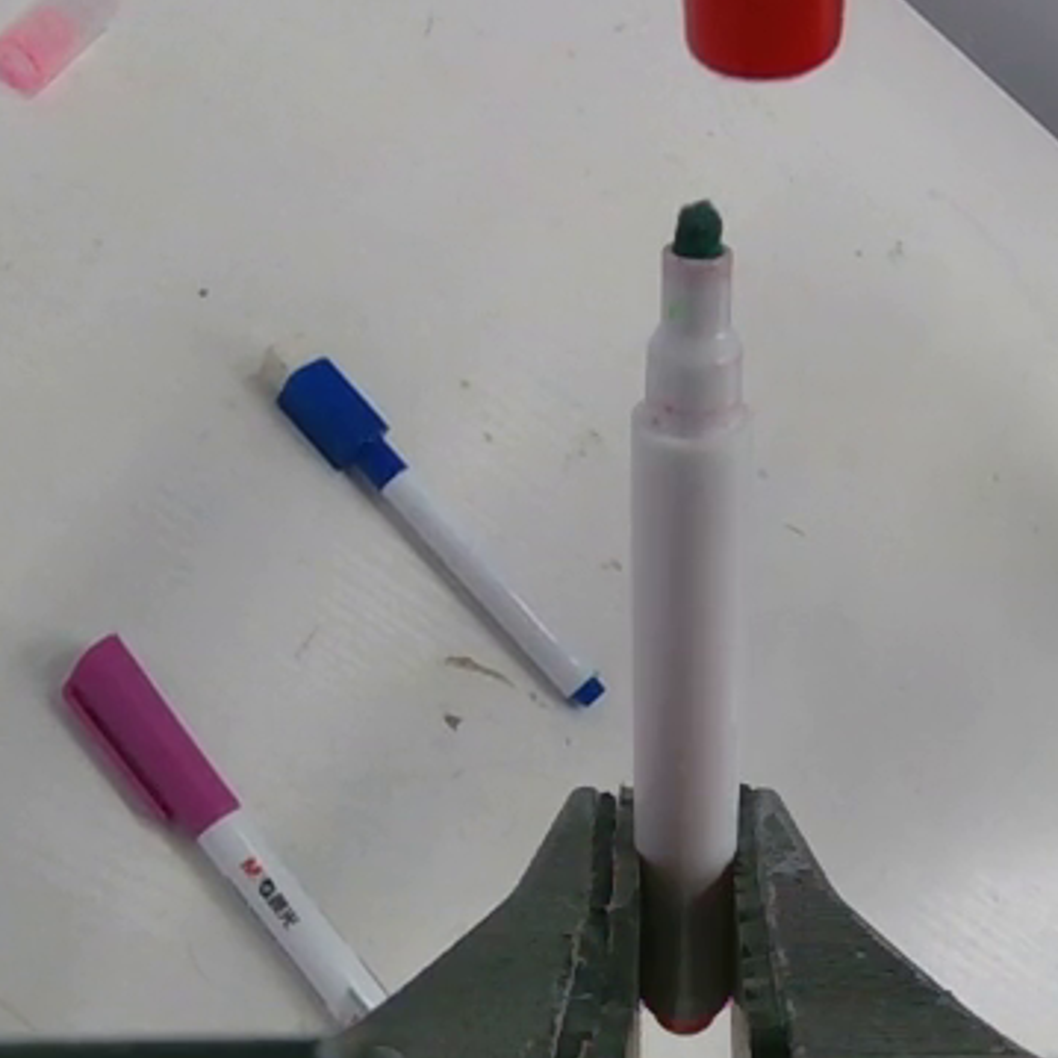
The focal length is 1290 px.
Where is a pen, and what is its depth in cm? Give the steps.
Position in the image: (322, 402)
Edges: (274, 351), (597, 698)
Size in the image = sqrt((597 - 274)**2 + (698 - 351)**2) = 474 px
Physical size ~ 11.5 cm
Distance = focal length * physical size / size in the image = 1290 * 11.5 / 474 = 31.3 cm
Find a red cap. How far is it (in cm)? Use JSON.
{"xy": [741, 22], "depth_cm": 7.4}
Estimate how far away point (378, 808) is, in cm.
27.0
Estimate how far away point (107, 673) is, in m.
0.24
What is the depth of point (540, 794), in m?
0.29
